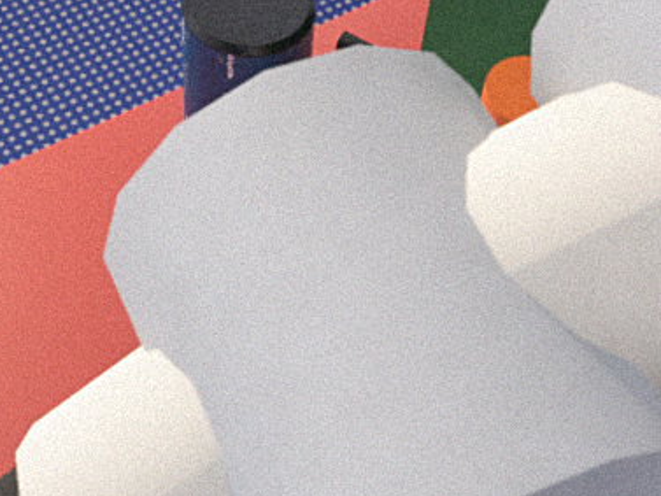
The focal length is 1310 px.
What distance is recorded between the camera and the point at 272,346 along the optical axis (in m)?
0.23

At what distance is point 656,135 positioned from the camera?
0.762 feet

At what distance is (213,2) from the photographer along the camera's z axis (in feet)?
2.37

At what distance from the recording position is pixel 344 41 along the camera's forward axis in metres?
0.85
